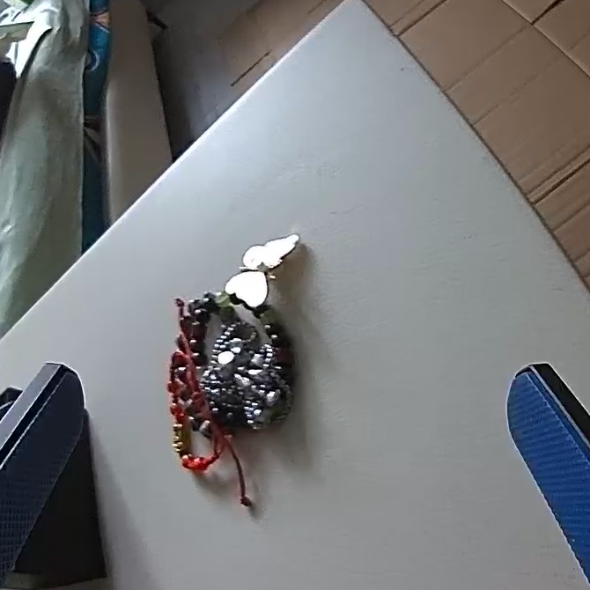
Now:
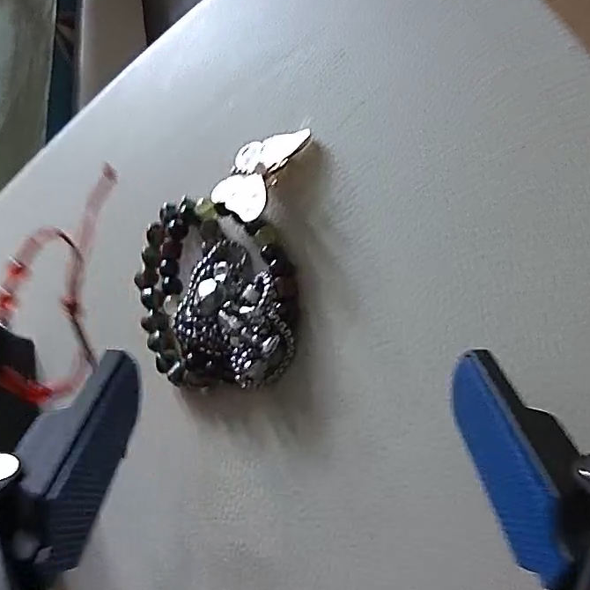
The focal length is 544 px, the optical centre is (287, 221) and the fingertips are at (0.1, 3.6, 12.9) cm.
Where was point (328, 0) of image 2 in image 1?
[311, 126]
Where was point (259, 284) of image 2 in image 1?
[264, 353]
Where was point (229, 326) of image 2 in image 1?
[243, 384]
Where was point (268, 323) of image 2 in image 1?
[271, 381]
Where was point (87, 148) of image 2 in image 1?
[124, 251]
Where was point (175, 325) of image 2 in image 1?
[203, 388]
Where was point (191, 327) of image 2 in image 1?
[215, 387]
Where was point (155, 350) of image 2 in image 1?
[189, 414]
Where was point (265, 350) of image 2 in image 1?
[269, 400]
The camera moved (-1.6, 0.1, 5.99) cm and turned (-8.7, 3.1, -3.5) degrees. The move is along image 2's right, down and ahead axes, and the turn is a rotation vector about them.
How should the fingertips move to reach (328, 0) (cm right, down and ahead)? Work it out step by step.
Match in image 1: (311, 126)
Lens distortion: too large to triangulate
Depth ≈ 21.2 cm
Right of the camera ≈ 1.7 cm
Down from the camera ≈ -9.2 cm
Offset = (right, down, depth) − fingertips = (1.7, -9.2, 21.2) − (0.1, 3.6, 12.9) = (1.6, -12.8, 8.3) cm
Between the fingers? no
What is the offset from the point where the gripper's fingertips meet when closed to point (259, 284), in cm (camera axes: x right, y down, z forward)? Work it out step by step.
Match in image 1: (264, 353)
Lens distortion: small
Corrected for the turn = (264, 353) rotated by (8.7, -3.1, 3.5) degrees = (230, 266)
Parallax in x = 230 − 259 = -29 px
Pixels from centre = 230 − 287 = -57 px
Depth = (focal length × move right − pixels from centre × move ahead) / parallax = (544 × (-1.6) − (-57) × 5.99) / (-29) = (-870.4 − (-341.43)) / (-29) = -528.97 / (-29) = 18.2 cm
Right of the camera = (x − centre x) × depth / focal length = (259 − 287) × 18.2 / 544 = -0.9 cm
Down from the camera = (y − centre y) × depth / focal length = (284 − 221) × 18.2 / 544 = 2.1 cm
Offset = (right, down, depth) − fingertips = (-0.9, 2.1, 18.2) − (0.1, 3.6, 12.9) = (-1.0, -1.5, 5.3) cm
Between the fingers? no
